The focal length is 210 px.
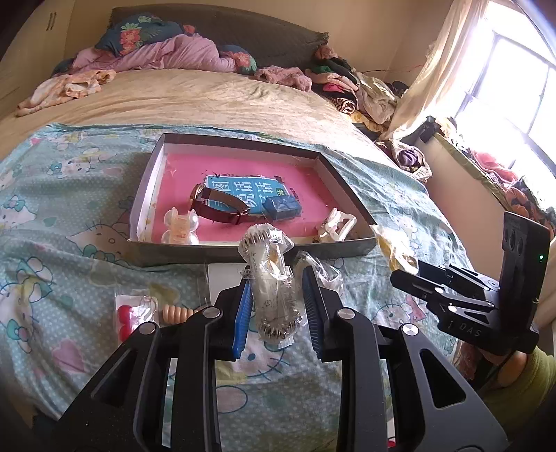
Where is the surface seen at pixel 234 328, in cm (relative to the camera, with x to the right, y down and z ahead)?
(-1.6, 4.0, 7.2)

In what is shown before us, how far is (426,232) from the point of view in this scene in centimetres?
41.1

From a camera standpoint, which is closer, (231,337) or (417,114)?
(231,337)

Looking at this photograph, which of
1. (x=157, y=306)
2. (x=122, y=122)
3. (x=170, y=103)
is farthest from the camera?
(x=170, y=103)

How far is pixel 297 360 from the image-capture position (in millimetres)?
163

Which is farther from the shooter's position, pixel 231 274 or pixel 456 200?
pixel 456 200

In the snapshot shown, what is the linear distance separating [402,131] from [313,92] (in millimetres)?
819

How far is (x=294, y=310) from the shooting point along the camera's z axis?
0.106 metres

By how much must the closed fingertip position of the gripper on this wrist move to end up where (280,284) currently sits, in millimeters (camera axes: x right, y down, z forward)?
(2, -2, -23)

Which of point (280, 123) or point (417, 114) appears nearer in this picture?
point (280, 123)

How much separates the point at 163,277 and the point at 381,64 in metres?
2.871

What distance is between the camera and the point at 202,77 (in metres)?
0.896

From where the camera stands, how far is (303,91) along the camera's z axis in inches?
50.15

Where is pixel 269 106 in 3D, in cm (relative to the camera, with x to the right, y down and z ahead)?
(-2.8, -41.6, 69.9)

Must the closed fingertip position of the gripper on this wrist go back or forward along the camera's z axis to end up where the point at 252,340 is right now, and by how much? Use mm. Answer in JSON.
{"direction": "forward", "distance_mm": 40}

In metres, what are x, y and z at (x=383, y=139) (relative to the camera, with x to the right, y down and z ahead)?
(0.905, -0.698, 1.578)

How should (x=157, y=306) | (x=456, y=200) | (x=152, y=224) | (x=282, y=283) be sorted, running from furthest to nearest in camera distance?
(x=456, y=200)
(x=152, y=224)
(x=157, y=306)
(x=282, y=283)

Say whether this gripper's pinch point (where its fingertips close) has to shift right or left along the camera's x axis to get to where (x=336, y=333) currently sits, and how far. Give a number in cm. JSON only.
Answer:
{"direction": "right", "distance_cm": 2.2}

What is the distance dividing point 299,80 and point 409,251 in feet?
4.827

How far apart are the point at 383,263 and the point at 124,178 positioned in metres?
0.394

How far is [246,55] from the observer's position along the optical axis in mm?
1146

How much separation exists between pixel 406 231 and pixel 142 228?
432mm

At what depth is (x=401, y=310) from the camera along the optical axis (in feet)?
0.781

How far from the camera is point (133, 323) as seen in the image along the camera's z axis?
0.411ft

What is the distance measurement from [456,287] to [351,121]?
1.685 metres

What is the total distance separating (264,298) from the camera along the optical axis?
104mm

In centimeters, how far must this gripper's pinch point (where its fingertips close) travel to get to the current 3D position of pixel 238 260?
7.7
